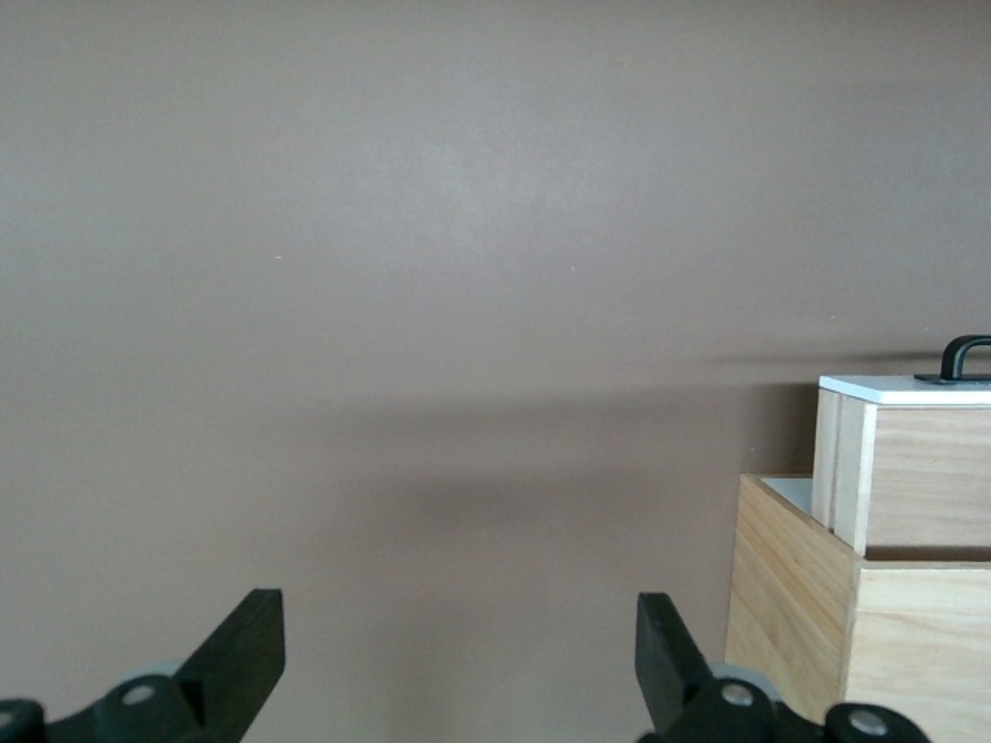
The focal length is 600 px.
Input: How far sideways, vertically and forward or back is the box at (807, 618) from the tool tip?
Options: right by 263 mm / up by 164 mm / forward by 313 mm | left by 263 mm / up by 164 mm / forward by 313 mm | left by 263 mm / down by 164 mm / forward by 313 mm | right by 263 mm / down by 164 mm / forward by 313 mm
Output: right by 263 mm / down by 164 mm / forward by 313 mm
Input: is the gripper right of the drawer at (912, 466)
Options: Yes | No
Output: No
